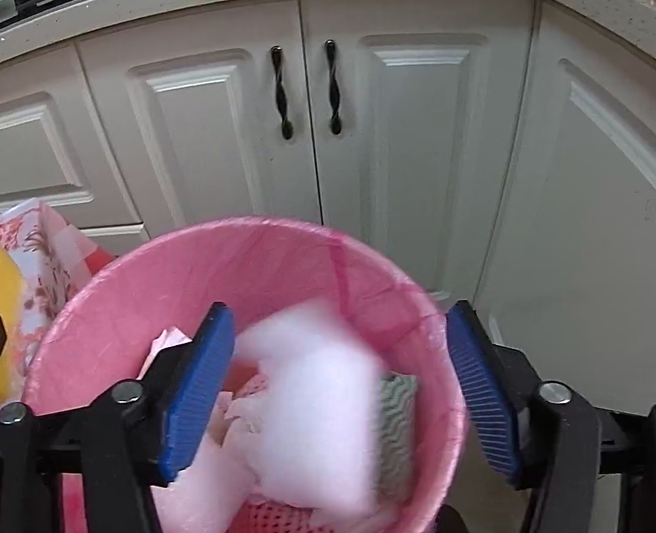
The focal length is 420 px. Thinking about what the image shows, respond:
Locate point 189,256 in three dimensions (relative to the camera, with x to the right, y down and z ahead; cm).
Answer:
(-9.4, -0.5, 27.4)

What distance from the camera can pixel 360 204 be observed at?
634mm

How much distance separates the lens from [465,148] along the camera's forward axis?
0.561 meters

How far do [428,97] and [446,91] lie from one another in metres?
0.025

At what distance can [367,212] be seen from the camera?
2.127 ft

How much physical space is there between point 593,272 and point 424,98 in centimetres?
30.5

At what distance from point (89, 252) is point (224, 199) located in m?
0.221

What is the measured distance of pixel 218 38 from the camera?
1.392 ft

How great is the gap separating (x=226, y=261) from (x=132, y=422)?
214 mm

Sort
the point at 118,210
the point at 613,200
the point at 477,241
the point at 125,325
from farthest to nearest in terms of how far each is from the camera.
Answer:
the point at 477,241
the point at 118,210
the point at 613,200
the point at 125,325

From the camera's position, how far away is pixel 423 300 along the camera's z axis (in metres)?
0.213

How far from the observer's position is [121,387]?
81 mm

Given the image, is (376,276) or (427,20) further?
(427,20)

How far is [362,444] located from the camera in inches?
8.99

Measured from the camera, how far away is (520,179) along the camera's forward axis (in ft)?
1.850

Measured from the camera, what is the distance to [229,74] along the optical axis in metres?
0.462

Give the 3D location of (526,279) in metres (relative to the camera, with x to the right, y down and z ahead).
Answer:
(0.310, 0.028, 0.604)

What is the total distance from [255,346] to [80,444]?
0.744 feet

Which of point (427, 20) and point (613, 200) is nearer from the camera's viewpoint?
point (613, 200)

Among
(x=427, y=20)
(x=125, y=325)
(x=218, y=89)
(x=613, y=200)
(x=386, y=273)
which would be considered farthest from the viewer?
(x=218, y=89)

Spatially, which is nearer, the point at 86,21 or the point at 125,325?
the point at 125,325

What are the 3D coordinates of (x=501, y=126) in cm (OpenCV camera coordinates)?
(24.8, -19.3, 53.2)

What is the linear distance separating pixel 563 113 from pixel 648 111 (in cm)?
15.6
